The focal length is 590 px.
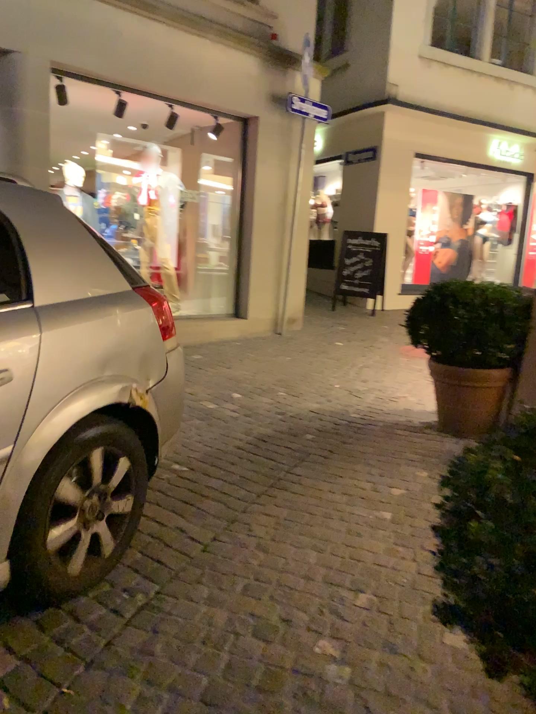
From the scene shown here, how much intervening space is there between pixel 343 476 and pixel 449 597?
7.42ft

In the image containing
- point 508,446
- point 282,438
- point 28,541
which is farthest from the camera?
point 282,438

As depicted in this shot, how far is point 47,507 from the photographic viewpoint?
1816mm

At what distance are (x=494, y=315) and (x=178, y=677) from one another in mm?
2764

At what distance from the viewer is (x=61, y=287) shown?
1.92 m

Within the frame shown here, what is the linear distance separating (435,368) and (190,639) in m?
2.45

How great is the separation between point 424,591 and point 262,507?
0.89m

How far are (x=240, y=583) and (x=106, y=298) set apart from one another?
3.74 ft

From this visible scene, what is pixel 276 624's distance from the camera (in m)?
1.95

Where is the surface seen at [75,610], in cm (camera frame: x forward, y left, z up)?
(195, 63, -86)

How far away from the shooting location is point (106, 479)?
6.95 ft

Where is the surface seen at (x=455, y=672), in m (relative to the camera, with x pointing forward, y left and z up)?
(1.76, -0.56, -0.96)

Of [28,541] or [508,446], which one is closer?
[508,446]

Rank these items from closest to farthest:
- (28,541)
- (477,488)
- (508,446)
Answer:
(477,488)
(508,446)
(28,541)

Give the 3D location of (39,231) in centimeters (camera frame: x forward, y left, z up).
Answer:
(187, 72, 37)

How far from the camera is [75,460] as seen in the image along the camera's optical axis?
1.94m

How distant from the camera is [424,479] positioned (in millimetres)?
3145

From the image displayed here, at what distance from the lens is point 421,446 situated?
11.9ft

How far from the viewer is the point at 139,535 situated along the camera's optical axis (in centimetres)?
245

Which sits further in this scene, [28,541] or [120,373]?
[120,373]

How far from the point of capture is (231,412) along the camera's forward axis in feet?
13.8

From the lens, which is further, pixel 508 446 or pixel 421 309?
pixel 421 309

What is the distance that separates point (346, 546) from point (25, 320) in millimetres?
1544
